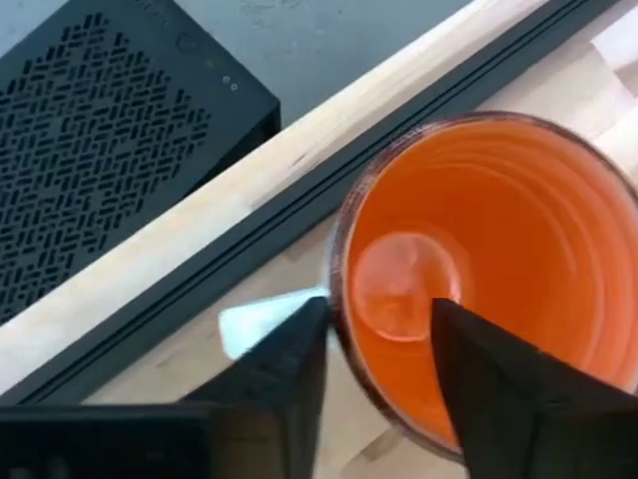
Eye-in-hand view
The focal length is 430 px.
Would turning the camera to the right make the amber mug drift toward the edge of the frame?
no
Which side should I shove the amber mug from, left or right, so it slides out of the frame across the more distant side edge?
right
